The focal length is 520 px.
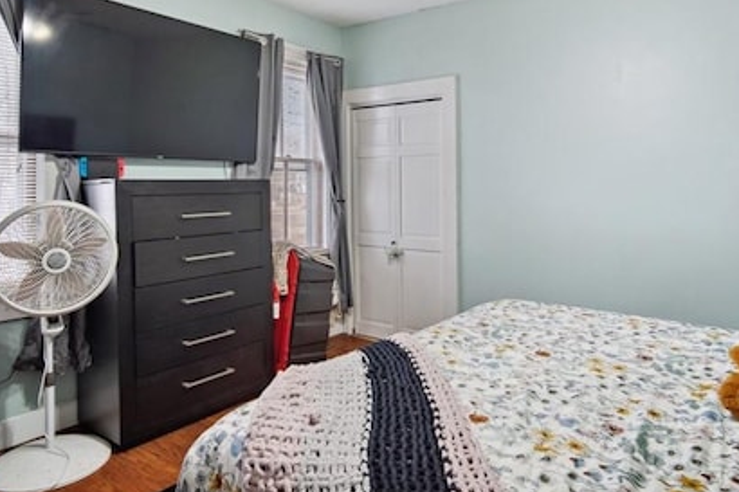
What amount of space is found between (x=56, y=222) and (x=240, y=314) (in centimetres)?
107

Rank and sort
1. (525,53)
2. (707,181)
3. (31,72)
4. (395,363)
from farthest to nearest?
(525,53), (707,181), (31,72), (395,363)

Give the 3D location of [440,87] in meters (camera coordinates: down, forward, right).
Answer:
(-1.12, 3.53, 0.50)

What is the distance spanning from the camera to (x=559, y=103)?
10.1ft

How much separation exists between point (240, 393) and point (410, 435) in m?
2.00

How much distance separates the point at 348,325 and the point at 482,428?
9.87 feet

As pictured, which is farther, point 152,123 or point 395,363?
point 152,123

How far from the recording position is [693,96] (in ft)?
8.71

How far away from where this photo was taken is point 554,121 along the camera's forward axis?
10.3 ft

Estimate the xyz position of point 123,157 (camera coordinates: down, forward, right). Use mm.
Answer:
(-464, 2666, -1263)

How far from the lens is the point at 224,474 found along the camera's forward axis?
121cm

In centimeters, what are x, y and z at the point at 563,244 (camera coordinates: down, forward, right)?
(-2, 317, 120)

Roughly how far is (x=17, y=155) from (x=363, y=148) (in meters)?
2.28

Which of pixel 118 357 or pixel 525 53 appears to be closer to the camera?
pixel 118 357

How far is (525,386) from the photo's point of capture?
4.94ft

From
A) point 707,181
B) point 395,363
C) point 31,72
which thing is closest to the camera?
point 395,363

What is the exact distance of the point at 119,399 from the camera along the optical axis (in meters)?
2.42

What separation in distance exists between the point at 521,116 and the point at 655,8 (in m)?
0.93

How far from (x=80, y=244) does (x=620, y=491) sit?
6.86 feet

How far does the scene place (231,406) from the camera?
9.50 ft

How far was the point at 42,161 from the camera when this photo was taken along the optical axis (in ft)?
8.08

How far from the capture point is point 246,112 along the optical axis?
319 centimetres

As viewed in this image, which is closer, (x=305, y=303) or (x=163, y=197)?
(x=163, y=197)
